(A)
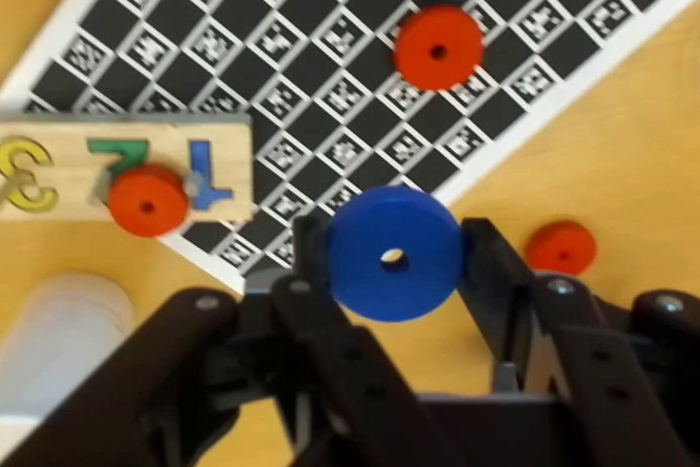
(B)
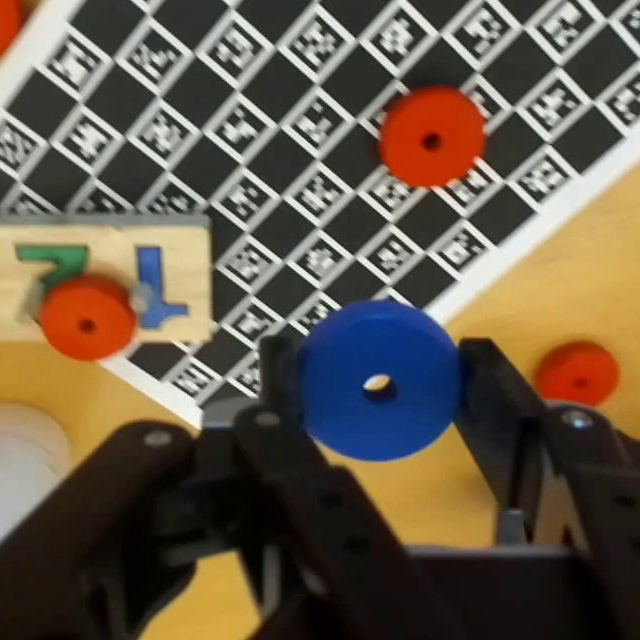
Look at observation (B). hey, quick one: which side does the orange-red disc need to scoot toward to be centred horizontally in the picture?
Right
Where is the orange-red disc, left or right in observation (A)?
Left
